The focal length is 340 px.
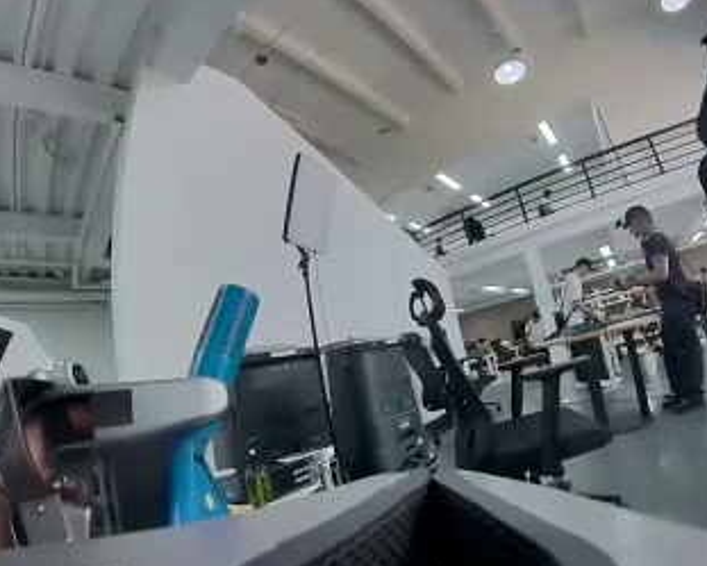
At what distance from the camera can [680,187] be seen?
3839mm

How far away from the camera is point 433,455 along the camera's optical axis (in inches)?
95.63

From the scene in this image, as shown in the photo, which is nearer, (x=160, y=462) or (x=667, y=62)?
(x=160, y=462)

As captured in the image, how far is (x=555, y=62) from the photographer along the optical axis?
5.175 metres

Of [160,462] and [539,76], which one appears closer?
[160,462]

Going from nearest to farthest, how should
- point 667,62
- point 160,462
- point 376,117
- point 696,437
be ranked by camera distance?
point 160,462 → point 696,437 → point 667,62 → point 376,117

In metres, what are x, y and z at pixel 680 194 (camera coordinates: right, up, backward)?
(5.056, 1.567, -3.859)

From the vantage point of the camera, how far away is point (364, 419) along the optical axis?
219.4 cm

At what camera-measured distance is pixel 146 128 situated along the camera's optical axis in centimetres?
147.4

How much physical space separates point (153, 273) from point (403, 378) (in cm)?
182.0

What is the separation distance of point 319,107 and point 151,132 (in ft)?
20.048

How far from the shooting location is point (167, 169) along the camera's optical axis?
5.351ft

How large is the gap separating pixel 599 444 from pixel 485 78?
7044 mm

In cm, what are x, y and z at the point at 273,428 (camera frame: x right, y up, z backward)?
(-41.8, -71.6, -165.6)

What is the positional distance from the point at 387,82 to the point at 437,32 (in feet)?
4.523

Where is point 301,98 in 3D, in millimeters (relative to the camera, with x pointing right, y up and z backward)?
(-1149, 3691, -6692)

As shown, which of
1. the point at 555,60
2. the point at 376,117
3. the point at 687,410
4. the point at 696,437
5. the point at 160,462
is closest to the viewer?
the point at 160,462

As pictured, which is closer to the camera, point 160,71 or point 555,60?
point 160,71

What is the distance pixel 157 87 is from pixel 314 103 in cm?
588.5

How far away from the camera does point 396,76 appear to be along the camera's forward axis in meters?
6.325

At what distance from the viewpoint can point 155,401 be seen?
7.15 inches

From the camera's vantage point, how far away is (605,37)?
14.874ft

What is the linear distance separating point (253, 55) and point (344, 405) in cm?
643.3
